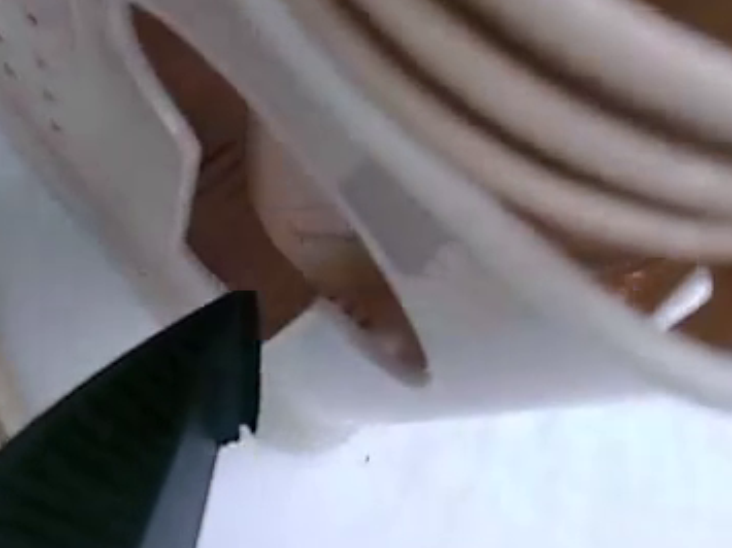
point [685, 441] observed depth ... 24 centimetres
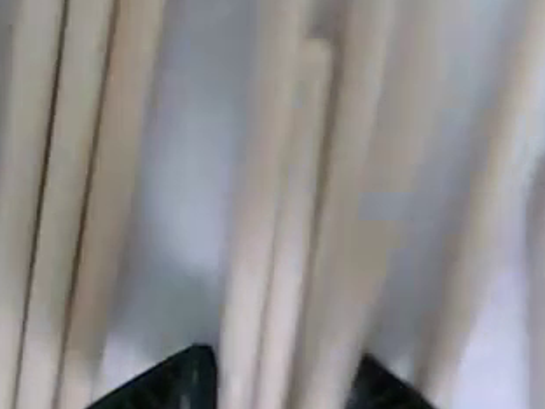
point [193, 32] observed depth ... 11 centimetres
